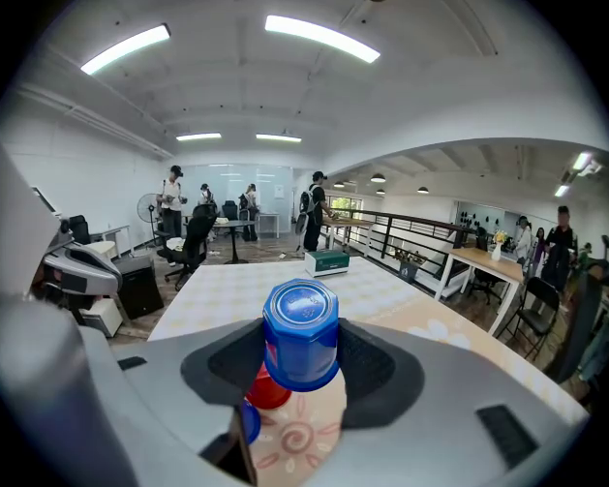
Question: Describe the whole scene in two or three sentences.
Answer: A gripper holds a blue cup above a table covered with a patterned cloth, with a red object below it and a green and white box farther back. Behind the table is a white-walled room with desks, chairs, a dark railing and several people standing. Bright strip lights hang on the ceiling.

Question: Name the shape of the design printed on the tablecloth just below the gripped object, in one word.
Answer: Spiral

Question: How far into the scene is the upturned blue plastic cup at column 301, row 332, counting from the camera? Report lengths in m.
Answer: Roughly 0.085 m from the viewpoint.

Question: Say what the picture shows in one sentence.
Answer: The picture shows a wide-angle view of a gripper holding a blue cup over a cloth-covered table in a large room with people working in the background.

Question: In three-dimensional space, how far apart are the upturned blue plastic cup at column 301, row 332 and pixel column 360, row 279? Report lengths in m.
Answer: Around 0.495 m, point to point.

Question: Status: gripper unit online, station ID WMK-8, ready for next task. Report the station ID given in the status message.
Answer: The station ID is WMK-8.

